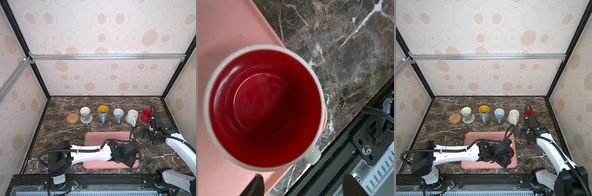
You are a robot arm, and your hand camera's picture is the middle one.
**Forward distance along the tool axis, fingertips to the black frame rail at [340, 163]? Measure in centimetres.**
9.3 cm

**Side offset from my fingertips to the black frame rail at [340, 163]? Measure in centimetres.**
right: 6.3 cm

